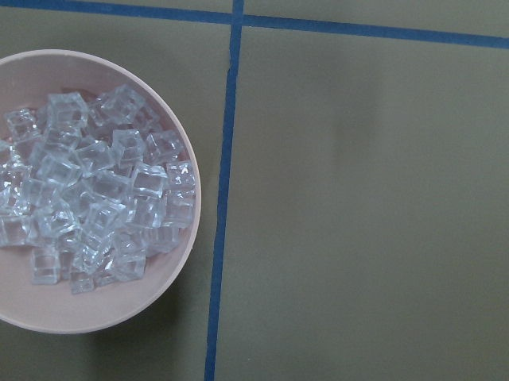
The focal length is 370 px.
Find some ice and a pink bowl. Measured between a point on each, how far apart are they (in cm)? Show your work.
Ice: at (151, 178), depth ≈ 29.8 cm
Pink bowl: at (37, 73), depth ≈ 26.9 cm
Difference across the image ≈ 10.7 cm
Depth difference = 29.8 - 26.9 = 2.9 cm
Distance = √(difference across the image² + depth difference²) = √(10.7² + 2.9²) = 11.1 cm
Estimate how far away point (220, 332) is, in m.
0.366
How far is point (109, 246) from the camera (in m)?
0.306
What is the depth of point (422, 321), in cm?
36.5
